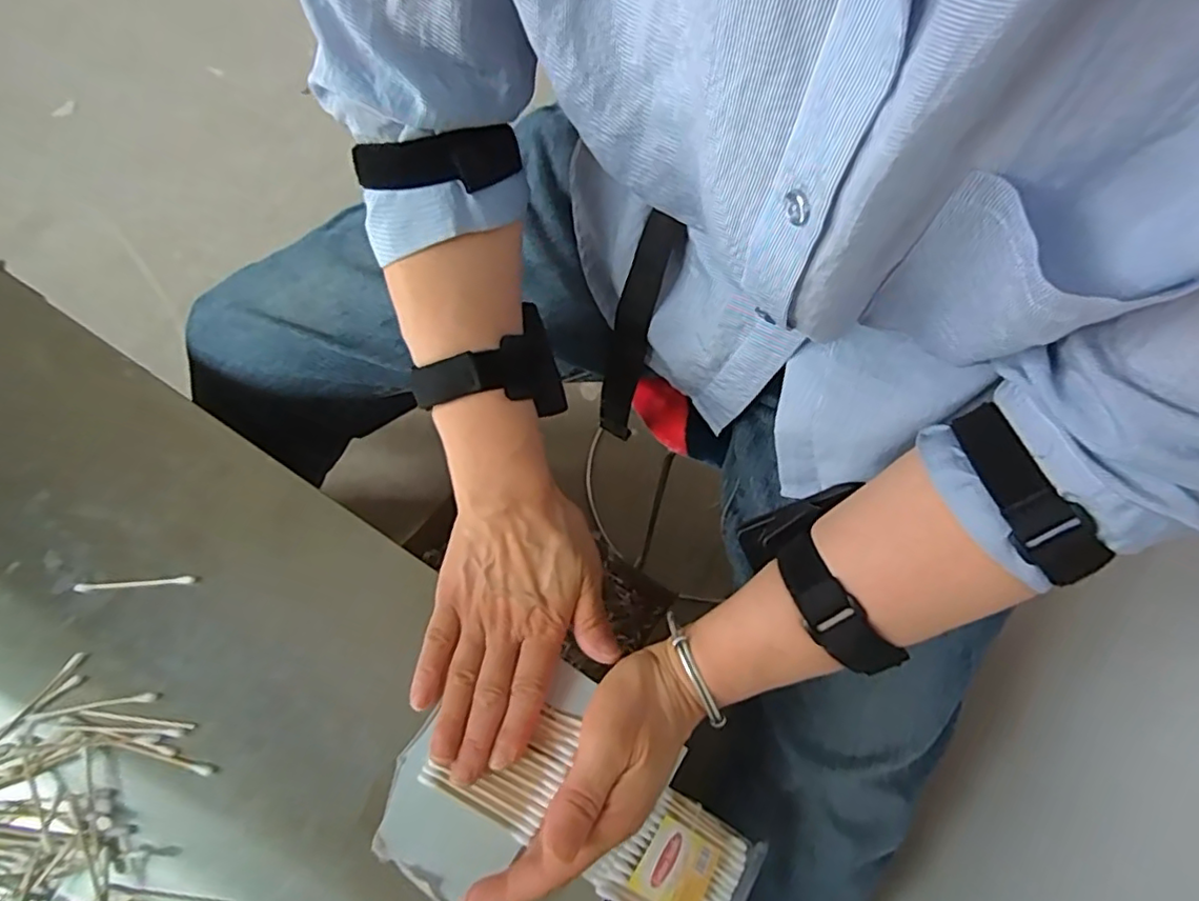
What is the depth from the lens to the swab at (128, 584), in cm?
41.4
